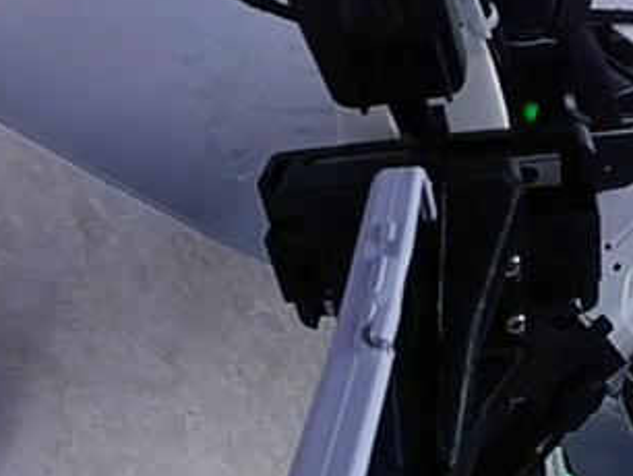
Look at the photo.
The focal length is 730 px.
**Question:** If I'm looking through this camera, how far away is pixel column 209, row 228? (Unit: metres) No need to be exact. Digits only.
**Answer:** 0.70

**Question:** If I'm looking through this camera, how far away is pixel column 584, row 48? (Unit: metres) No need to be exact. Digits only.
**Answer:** 0.27

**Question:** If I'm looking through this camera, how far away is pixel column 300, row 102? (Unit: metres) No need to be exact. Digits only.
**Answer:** 0.64

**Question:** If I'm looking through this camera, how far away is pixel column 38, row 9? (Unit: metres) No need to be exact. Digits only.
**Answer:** 0.61

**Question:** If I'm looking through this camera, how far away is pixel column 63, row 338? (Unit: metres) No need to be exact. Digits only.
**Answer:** 0.42

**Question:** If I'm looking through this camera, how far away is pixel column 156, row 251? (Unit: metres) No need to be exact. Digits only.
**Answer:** 0.55

